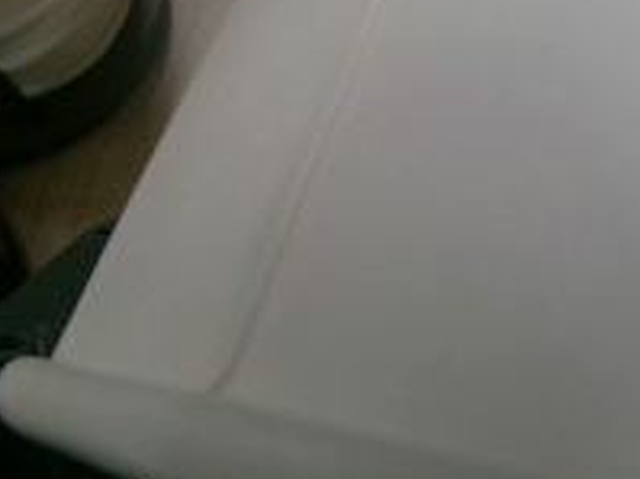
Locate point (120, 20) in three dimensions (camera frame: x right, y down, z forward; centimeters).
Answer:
(-5.4, -6.1, 20.1)

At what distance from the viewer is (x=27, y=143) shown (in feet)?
0.638

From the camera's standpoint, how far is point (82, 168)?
8.03 inches

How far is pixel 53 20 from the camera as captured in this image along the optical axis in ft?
0.570

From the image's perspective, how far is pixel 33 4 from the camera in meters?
0.165

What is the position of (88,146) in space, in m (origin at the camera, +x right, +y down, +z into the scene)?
(-0.064, -0.026, 0.206)

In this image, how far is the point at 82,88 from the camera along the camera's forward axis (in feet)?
0.648

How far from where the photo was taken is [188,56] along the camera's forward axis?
215mm

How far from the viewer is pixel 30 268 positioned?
0.196m

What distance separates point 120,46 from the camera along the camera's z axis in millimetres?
202

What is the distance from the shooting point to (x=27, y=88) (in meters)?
0.188

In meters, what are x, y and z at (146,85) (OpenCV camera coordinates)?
(-0.050, -0.045, 0.211)
